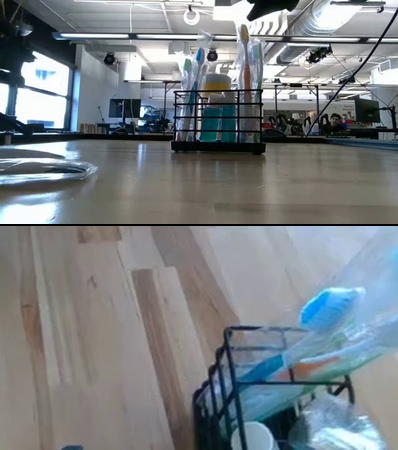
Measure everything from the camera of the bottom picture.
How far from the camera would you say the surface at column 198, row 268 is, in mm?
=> Around 444 millimetres.
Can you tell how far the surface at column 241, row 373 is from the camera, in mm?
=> About 282 millimetres from the camera.
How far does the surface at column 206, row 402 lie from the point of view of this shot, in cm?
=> Its depth is about 33.1 centimetres.
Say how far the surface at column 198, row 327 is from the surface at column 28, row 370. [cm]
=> I get 15.1 centimetres.
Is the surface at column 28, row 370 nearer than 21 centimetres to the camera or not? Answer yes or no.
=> No
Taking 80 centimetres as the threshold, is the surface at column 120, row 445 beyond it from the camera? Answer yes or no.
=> No
